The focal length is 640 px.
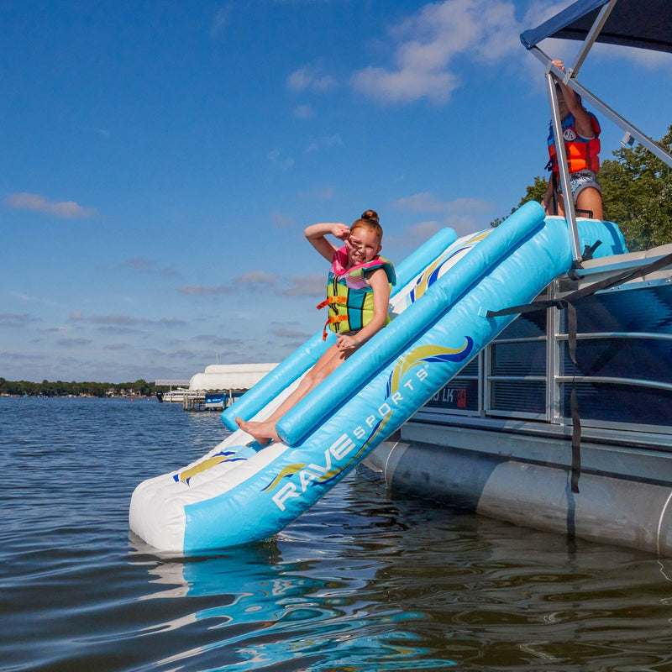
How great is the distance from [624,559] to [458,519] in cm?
183

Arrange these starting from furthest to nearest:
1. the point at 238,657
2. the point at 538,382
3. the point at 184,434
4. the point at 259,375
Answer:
the point at 259,375 → the point at 184,434 → the point at 538,382 → the point at 238,657

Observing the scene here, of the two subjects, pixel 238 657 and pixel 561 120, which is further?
pixel 561 120

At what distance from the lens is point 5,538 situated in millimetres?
5371

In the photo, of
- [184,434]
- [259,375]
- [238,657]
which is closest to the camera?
[238,657]

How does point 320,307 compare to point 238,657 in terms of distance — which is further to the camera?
point 320,307

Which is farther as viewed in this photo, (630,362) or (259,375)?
(259,375)

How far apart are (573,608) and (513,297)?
271 centimetres

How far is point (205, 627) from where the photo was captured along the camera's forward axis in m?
3.25

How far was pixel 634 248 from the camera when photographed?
19.9 metres

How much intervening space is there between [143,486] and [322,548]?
1.57 m

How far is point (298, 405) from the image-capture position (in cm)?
486

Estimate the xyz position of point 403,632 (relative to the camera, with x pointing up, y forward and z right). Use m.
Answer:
(-1.47, 3.18, 0.34)

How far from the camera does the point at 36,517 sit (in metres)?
6.29

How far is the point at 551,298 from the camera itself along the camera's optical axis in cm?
606

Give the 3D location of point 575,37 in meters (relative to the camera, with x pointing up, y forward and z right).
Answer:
(2.96, 6.36, 2.37)

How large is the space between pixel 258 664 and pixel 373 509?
412 centimetres

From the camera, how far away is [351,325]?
5.54 meters

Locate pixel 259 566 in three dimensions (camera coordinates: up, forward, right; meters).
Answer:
(-1.59, 4.43, -0.52)

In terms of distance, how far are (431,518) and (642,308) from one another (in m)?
2.71

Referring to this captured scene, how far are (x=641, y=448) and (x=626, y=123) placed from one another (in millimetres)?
2725

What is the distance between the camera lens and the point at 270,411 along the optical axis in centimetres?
632

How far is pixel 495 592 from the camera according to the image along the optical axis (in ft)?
12.5
